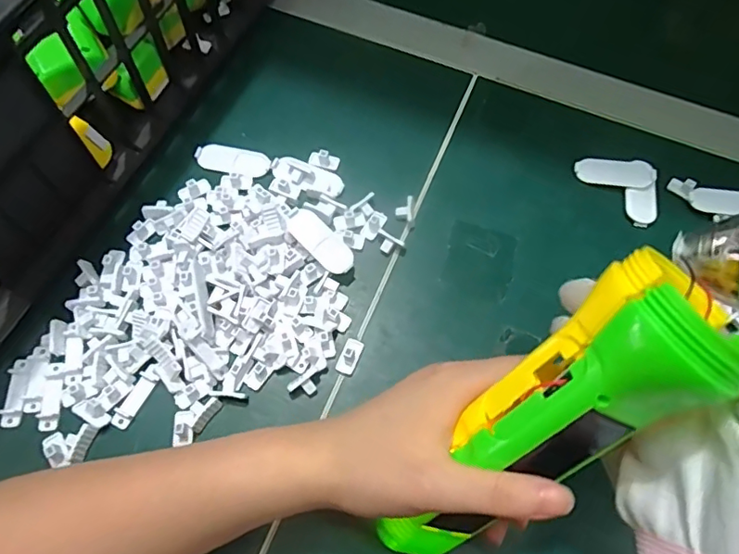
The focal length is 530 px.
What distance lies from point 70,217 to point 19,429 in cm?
12.4

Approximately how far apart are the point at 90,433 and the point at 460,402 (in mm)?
198

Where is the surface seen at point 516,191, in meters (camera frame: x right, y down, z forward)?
(0.100, -0.058, 0.363)

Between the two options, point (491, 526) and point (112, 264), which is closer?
point (491, 526)

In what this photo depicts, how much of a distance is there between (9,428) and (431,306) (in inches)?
9.56

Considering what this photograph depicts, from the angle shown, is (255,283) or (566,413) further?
(255,283)

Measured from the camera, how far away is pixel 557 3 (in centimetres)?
121.0

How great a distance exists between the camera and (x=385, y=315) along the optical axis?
321 millimetres

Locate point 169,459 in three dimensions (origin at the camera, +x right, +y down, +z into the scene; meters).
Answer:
(-0.089, 0.081, 0.237)

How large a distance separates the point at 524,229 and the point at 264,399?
19.5 centimetres

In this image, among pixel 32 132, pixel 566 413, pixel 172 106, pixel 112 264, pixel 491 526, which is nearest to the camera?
pixel 566 413

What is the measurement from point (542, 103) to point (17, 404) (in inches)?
15.40

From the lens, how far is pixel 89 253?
327 mm

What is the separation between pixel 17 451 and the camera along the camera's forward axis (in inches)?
11.12

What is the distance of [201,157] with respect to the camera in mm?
360

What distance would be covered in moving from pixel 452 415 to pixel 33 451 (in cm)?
22.3

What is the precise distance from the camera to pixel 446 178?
0.363 meters

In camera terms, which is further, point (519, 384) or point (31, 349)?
point (31, 349)

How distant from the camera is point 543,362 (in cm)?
19.9

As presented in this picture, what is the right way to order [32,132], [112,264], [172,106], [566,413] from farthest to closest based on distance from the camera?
1. [172,106]
2. [112,264]
3. [32,132]
4. [566,413]

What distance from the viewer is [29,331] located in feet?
0.992

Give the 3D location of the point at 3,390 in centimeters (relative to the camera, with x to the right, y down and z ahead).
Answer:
(-20.0, 6.2, 29.1)

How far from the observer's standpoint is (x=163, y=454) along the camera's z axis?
24.1cm
